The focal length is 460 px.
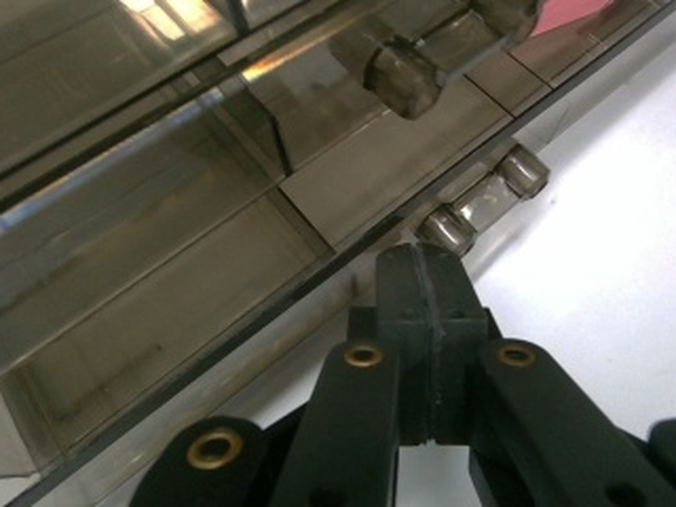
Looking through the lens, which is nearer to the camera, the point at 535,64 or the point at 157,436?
the point at 157,436

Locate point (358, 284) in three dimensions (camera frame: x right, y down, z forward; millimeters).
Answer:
(5, 8, 114)

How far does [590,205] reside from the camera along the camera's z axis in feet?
0.42

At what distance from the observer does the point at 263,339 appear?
11.8 cm

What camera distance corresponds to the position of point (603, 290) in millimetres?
118

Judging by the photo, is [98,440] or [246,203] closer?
[98,440]

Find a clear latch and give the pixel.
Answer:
[482, 199]

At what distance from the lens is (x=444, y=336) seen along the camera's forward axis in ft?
0.21

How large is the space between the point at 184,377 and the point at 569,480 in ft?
0.31

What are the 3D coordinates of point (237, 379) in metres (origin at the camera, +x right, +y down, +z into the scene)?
(-0.024, 0.031, 0.115)

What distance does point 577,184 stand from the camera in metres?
0.13

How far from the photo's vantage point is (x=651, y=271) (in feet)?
0.39

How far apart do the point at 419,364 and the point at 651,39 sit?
154 mm

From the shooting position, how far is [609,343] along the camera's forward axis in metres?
0.11

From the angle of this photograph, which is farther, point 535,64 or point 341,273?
point 535,64

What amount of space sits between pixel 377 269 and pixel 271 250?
5.2cm

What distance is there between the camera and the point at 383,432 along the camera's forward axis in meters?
0.05

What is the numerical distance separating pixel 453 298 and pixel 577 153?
9.2 cm
